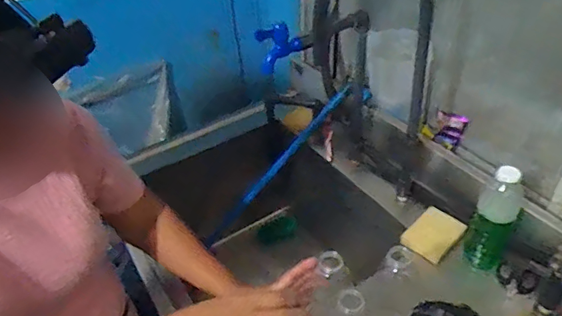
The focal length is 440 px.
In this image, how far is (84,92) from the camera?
106.9 centimetres

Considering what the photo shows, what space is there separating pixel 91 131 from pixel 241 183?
58.9cm

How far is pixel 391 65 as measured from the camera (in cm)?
95.9

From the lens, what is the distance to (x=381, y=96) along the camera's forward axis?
98.4cm

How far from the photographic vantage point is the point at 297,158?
4.457 ft

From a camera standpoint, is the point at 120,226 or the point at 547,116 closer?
the point at 120,226

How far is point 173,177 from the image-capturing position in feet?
3.492

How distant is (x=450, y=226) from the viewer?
2.692 feet

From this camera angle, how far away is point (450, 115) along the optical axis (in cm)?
98.7

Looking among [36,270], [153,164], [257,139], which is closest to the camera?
[36,270]

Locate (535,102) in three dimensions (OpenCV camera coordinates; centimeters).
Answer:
(47.2, -10.4, 83.4)

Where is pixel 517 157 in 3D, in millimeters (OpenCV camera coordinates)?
(469, -1, 896)

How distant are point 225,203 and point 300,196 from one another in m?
0.279

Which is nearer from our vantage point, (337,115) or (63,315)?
(63,315)

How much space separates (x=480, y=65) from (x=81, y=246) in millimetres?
789

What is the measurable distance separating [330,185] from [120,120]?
2.205 ft

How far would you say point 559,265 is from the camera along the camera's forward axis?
0.631 metres

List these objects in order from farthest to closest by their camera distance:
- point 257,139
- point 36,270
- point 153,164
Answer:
point 257,139 > point 153,164 > point 36,270

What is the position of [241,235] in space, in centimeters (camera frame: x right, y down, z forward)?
(-11.9, 22.9, 130.6)

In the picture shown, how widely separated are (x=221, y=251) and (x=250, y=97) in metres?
0.454

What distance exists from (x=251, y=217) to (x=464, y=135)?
663mm

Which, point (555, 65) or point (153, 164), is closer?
point (555, 65)

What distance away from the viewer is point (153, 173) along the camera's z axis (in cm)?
102.3
